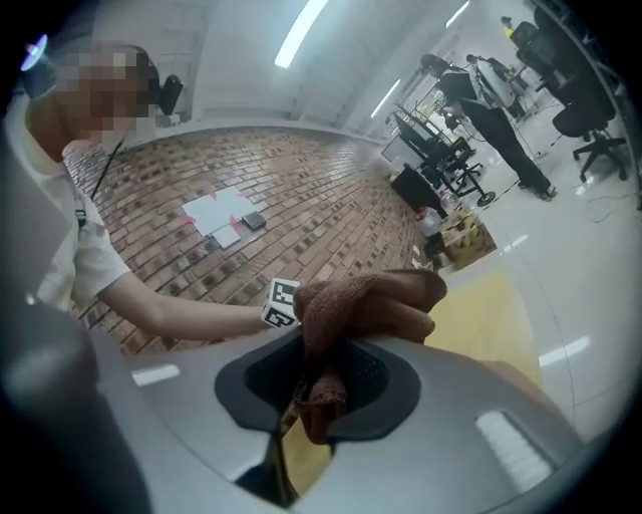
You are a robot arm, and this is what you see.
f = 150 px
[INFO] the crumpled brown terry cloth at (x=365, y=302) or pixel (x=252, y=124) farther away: pixel (x=252, y=124)
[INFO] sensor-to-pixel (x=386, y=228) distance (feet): 4.3
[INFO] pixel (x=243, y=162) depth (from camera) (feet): 2.8
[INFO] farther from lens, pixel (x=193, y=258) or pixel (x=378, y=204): pixel (x=378, y=204)
